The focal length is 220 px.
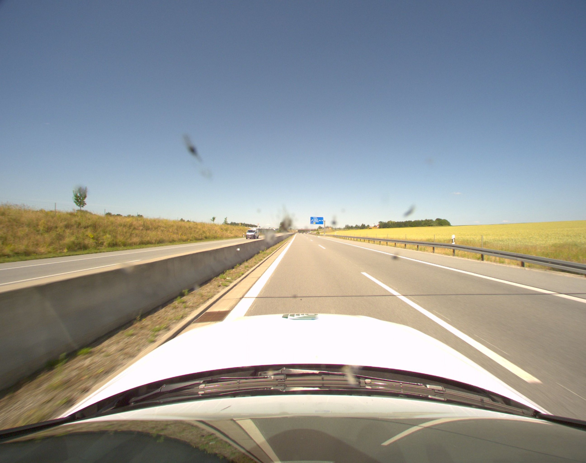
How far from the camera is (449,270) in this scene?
828cm

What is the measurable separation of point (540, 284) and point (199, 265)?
9.59 meters

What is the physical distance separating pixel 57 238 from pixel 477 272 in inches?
1090

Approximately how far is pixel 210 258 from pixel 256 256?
5.46m

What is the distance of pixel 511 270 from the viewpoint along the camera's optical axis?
321 inches

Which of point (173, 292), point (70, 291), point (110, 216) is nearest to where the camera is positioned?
point (70, 291)

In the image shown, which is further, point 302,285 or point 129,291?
point 302,285

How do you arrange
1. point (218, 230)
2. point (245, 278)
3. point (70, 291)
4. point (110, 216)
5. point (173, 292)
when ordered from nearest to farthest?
point (70, 291), point (173, 292), point (245, 278), point (110, 216), point (218, 230)

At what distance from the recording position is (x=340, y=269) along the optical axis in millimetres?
8854

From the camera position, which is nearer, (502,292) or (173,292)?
(173,292)

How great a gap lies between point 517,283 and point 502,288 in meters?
1.00

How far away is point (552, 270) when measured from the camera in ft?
28.1

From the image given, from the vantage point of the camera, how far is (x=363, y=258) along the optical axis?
12485 millimetres

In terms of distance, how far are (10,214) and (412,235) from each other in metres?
63.2

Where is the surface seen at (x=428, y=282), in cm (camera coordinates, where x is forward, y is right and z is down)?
(632, 378, 150)

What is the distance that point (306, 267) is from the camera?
9406mm

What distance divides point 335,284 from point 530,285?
5177 mm

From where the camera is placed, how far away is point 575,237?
79.9ft

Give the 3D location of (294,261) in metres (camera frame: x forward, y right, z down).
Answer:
(11.28, -0.15, 1.61)

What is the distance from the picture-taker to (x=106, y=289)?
3.41 m

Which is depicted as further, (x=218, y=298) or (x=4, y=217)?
(x=4, y=217)

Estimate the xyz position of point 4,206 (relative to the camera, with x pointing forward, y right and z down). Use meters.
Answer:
(18.54, -24.77, -2.00)

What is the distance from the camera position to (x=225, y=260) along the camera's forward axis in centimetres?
867
